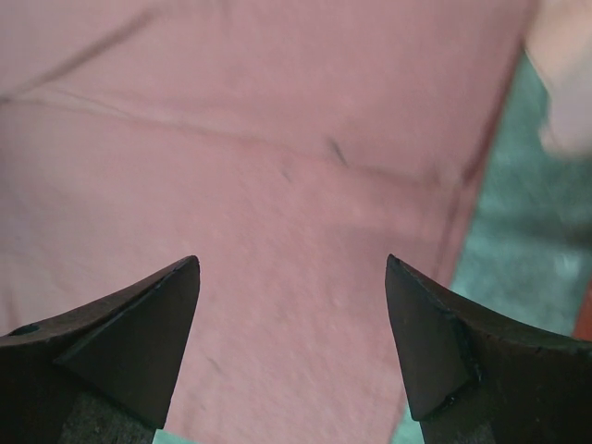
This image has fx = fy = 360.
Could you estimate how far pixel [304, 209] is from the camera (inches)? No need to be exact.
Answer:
9in
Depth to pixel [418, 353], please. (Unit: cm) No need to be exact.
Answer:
10cm
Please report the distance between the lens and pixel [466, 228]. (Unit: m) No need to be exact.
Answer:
0.21m
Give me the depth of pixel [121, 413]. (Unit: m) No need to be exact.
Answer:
0.09m
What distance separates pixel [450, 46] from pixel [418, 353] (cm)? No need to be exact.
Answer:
16cm
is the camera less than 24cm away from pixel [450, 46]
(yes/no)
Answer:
yes
